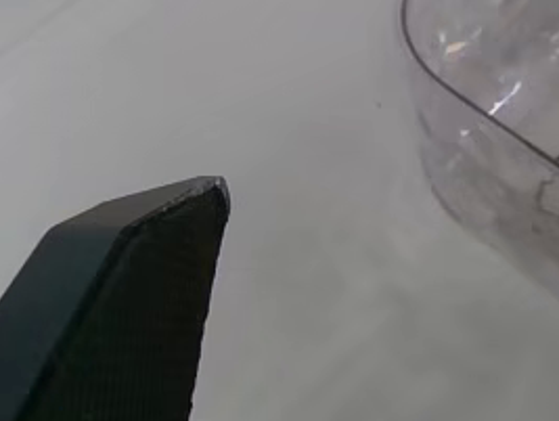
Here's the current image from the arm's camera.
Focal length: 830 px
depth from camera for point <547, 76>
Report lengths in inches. 11.2 inches.
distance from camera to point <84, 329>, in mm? 69 millimetres.
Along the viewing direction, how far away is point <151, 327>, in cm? 8.1 centimetres.
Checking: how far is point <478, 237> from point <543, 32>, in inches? 3.6 inches.
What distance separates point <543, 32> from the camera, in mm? 293 millimetres.
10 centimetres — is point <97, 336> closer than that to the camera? Yes.
